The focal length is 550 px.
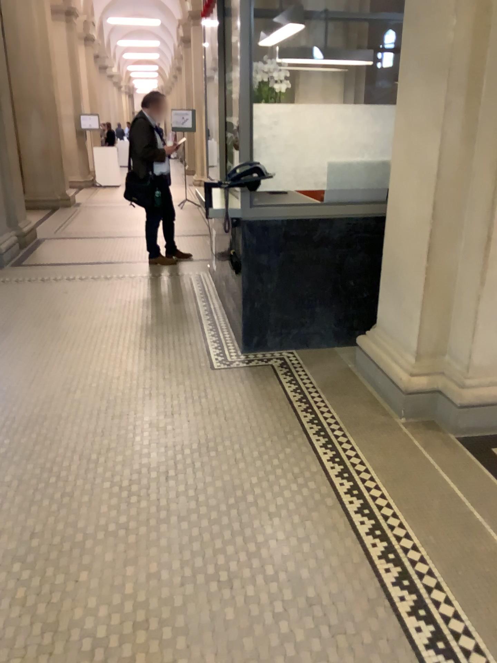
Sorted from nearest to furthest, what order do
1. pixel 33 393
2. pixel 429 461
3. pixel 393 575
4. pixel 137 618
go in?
1. pixel 137 618
2. pixel 393 575
3. pixel 429 461
4. pixel 33 393

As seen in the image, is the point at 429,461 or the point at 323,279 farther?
the point at 323,279

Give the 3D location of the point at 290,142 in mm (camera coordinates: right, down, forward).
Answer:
(250, -1160, 3395)

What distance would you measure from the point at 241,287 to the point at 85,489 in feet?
5.68

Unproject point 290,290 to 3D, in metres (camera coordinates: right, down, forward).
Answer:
(0.27, -0.27, 3.68)

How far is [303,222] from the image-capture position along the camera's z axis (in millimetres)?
3541

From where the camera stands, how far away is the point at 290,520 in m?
2.16

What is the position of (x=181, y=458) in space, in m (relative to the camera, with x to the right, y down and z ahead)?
(-0.32, 0.60, 2.57)

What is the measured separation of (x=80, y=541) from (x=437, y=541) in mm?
1330

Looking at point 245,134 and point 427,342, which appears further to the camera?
point 245,134

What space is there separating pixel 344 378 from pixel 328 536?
1454mm

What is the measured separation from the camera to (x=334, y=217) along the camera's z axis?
140 inches

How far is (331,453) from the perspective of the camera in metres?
2.60

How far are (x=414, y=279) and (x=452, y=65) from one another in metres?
1.02

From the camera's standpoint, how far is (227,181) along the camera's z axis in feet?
10.5

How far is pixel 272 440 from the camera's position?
2.72 metres

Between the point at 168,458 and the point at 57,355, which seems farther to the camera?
the point at 57,355

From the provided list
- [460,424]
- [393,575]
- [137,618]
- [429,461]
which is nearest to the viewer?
[137,618]

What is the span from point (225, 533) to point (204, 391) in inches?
48.7

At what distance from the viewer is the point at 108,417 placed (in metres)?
2.93

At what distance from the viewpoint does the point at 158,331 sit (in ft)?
13.6

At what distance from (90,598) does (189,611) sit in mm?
332

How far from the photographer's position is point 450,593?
181 cm
